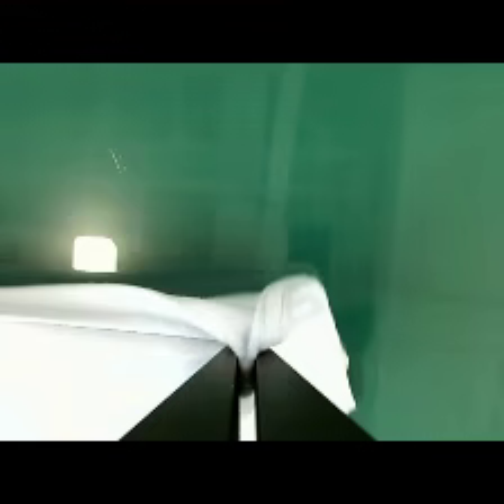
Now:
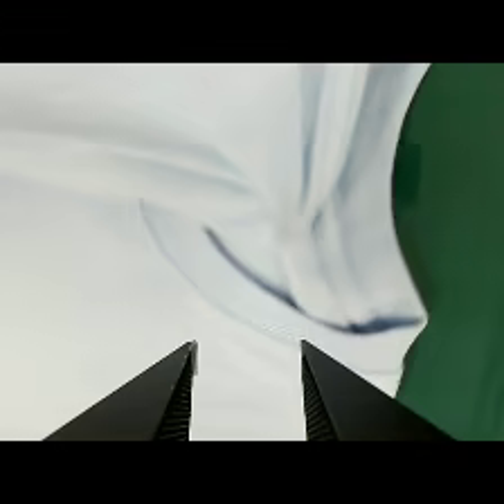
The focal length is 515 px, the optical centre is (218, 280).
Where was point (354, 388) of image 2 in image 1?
on the gripper
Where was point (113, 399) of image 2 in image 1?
on the gripper
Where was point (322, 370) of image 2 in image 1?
on the gripper
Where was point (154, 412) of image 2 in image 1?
on the gripper
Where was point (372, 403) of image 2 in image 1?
on the gripper
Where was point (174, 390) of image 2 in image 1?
on the gripper
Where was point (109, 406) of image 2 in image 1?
on the gripper
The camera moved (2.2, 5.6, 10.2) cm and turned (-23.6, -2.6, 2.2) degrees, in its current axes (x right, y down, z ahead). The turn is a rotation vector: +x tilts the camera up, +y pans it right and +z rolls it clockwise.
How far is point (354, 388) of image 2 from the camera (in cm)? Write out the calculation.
Same point in image 1: it moves with the camera, so can't triangulate
Depth ≈ 13.2 cm
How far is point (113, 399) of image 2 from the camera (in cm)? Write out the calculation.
Same point in image 1: it moves with the camera, so can't triangulate
Depth ≈ 12.2 cm
